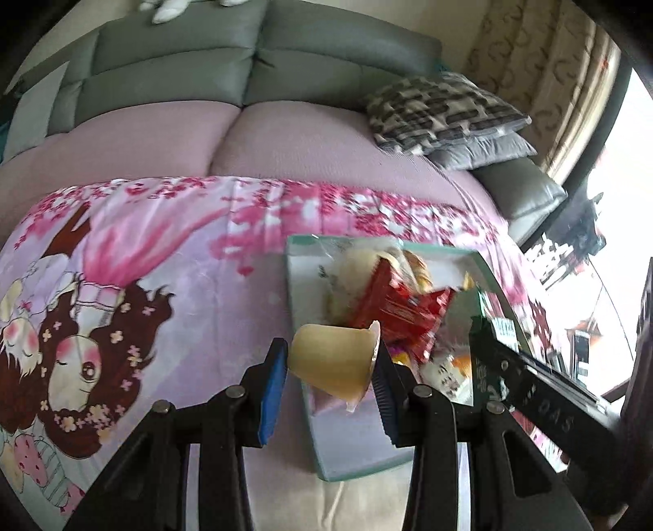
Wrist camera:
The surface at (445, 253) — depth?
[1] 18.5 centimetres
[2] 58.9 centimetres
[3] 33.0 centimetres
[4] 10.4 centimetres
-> 3
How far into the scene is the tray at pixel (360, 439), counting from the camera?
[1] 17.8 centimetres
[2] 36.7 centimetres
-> 1
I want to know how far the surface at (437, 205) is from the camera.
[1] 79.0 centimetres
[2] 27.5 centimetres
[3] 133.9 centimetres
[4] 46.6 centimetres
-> 4
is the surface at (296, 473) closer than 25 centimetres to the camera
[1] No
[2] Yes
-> 2
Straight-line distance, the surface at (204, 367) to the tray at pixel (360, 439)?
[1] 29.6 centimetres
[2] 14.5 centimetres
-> 2
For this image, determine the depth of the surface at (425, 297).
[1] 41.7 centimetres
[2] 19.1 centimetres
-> 2
